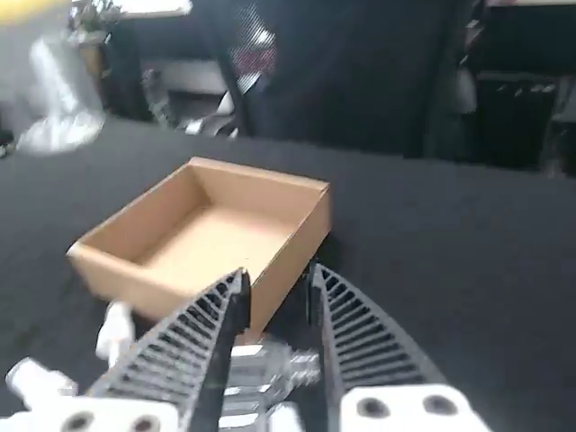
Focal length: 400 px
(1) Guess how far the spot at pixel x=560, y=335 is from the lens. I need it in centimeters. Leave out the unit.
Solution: 25.7
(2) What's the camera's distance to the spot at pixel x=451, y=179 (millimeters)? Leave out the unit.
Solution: 401
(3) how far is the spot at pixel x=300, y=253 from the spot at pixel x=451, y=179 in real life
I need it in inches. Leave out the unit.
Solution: 7.4
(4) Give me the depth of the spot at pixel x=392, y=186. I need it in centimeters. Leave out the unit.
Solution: 40.2
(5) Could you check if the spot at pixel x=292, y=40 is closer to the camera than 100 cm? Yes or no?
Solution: yes
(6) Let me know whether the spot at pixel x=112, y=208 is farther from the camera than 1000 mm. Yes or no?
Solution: no
